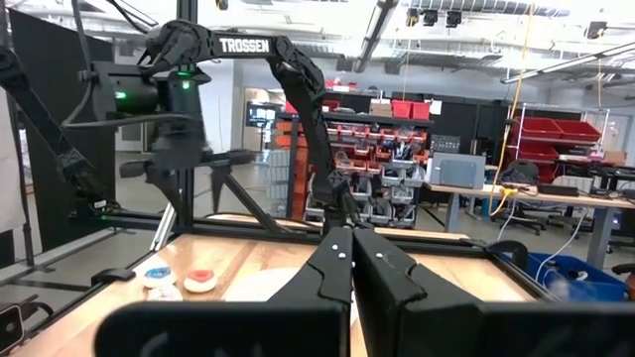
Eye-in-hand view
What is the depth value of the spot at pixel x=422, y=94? ~15.5 ft.
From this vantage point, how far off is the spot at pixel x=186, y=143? ~1.4 ft.
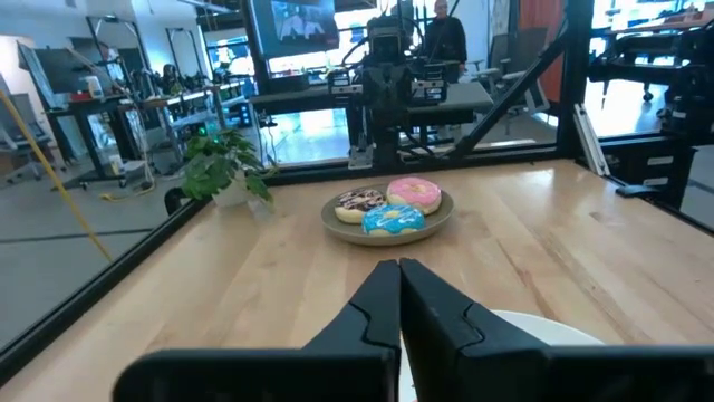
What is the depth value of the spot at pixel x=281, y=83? ~3.6 ft.
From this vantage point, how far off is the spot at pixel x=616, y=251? ~1.3 ft.
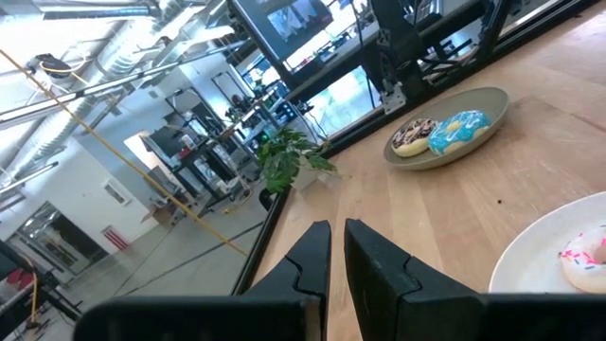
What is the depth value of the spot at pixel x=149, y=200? ~14.4 ft.
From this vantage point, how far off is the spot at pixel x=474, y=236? ~0.9 ft.
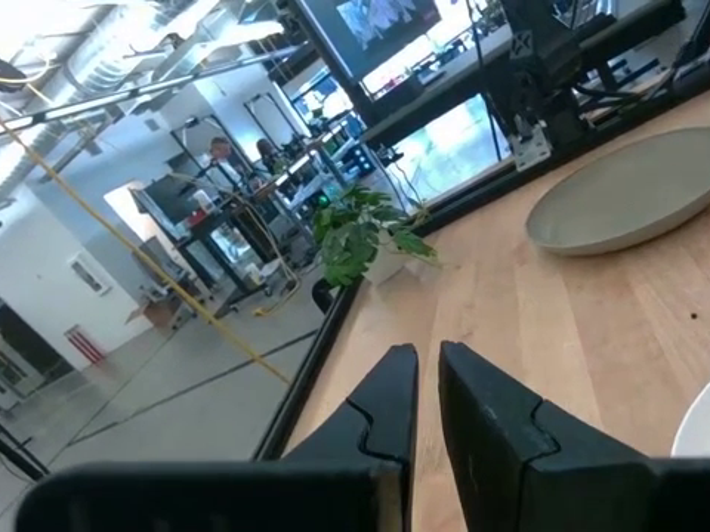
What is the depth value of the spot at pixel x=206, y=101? ~14.0 ft.
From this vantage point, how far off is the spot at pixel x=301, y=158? ~12.8 ft.
